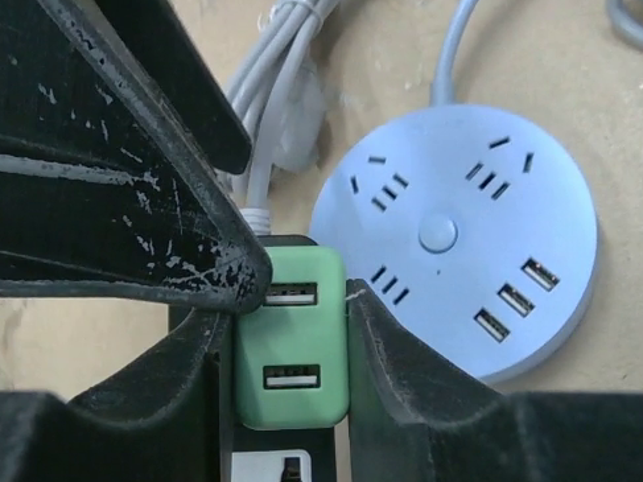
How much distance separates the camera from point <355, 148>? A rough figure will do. Roughly 24 cm
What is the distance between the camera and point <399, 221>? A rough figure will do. Roughly 22 cm
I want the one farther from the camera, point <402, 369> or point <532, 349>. Point <532, 349>
